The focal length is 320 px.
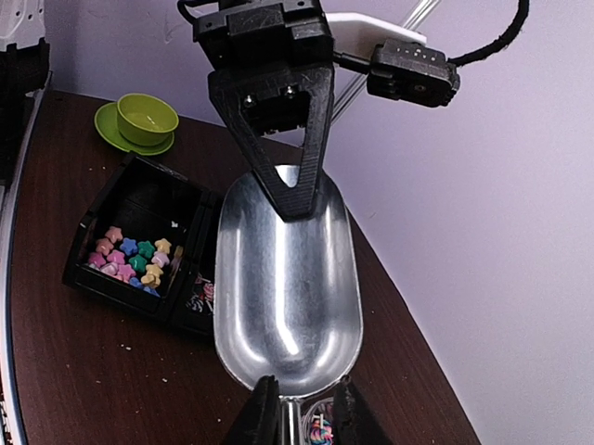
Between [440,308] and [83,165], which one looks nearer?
[83,165]

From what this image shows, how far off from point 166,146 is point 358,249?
45.8 centimetres

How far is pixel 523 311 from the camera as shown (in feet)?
1.655

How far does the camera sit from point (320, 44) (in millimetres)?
134

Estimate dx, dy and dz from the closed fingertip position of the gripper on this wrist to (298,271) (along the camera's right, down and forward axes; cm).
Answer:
(-0.3, -3.2, 4.9)

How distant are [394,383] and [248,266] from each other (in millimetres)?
471

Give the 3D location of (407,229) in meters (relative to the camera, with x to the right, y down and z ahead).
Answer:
(0.248, 0.021, 0.708)

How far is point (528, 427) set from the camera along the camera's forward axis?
1.456 feet

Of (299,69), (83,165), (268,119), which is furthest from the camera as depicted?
(83,165)

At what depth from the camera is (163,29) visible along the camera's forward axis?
47.3cm

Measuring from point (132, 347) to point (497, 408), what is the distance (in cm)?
69.6

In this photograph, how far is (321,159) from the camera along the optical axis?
0.509 ft

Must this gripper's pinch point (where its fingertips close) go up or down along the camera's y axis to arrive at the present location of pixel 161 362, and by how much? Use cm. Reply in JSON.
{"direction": "down", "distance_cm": 9.8}

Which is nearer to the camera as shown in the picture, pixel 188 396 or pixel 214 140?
pixel 188 396

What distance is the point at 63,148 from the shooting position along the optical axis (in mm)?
370

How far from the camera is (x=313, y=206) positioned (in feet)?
0.507

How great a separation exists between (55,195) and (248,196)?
33.8 centimetres

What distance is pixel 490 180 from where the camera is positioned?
1.895 feet

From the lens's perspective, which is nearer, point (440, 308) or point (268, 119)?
point (268, 119)

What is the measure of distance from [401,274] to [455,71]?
0.615m

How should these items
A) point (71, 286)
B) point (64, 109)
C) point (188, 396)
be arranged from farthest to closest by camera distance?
1. point (64, 109)
2. point (188, 396)
3. point (71, 286)

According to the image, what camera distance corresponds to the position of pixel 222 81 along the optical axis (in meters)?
0.149

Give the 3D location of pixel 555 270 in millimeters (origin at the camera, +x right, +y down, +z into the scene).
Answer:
(493, 97, 468)

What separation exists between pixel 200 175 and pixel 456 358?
0.647 metres

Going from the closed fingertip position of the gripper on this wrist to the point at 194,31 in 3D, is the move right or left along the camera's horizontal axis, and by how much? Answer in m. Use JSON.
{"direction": "left", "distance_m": 0.054}

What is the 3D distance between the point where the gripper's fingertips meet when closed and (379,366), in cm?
46.1

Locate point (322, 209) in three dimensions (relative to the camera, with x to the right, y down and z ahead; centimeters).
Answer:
(1.0, -0.6, 15.6)
